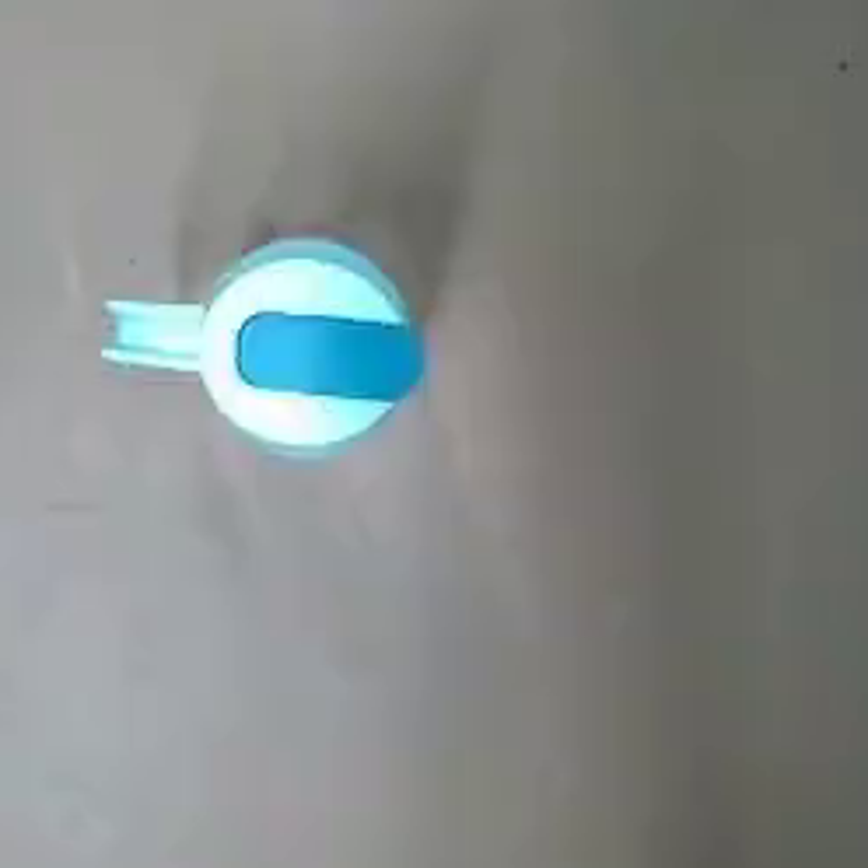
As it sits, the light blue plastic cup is 0.194 meters tall.
